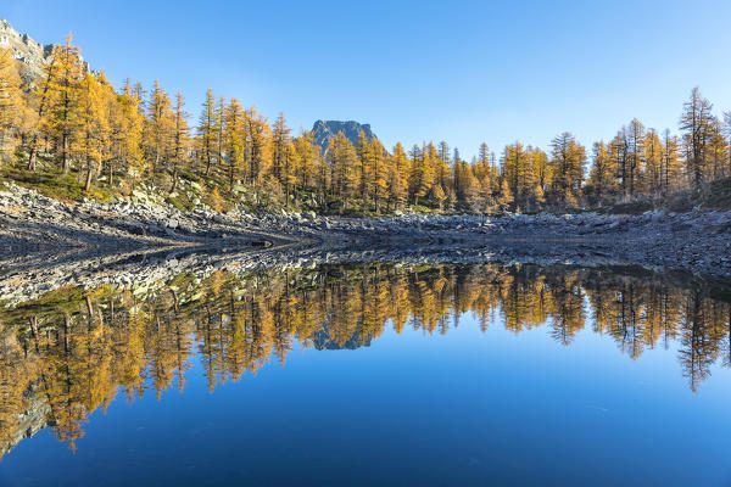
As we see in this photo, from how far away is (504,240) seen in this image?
207 feet

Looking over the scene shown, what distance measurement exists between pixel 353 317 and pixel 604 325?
28.3 feet

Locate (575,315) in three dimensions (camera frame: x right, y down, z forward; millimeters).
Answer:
(7904, 2726, 14719)

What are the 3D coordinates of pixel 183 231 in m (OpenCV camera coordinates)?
(-21.57, -1.37, 46.34)

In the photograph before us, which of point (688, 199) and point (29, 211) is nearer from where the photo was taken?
point (29, 211)

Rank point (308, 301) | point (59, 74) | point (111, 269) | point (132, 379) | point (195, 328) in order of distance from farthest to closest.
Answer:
point (59, 74), point (111, 269), point (308, 301), point (195, 328), point (132, 379)

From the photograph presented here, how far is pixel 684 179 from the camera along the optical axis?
70062 millimetres

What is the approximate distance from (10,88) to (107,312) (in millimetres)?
43861

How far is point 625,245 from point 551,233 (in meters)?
14.8

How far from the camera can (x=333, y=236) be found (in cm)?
5728

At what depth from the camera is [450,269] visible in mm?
28359

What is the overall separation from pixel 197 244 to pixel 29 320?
35151mm

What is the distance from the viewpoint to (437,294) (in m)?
18.9

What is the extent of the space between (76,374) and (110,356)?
47.1 inches

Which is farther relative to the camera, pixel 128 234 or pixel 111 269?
pixel 128 234

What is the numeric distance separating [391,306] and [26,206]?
127ft

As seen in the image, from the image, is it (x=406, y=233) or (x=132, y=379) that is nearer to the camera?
(x=132, y=379)

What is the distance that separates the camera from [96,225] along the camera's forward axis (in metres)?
39.7

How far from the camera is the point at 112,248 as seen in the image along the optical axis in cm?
3906

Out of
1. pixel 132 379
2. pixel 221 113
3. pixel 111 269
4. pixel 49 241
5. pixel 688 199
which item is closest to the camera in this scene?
pixel 132 379

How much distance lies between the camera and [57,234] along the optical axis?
36.6m

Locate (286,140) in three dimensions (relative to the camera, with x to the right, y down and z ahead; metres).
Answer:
(-14.67, -19.22, 73.06)

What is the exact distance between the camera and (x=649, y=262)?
107ft
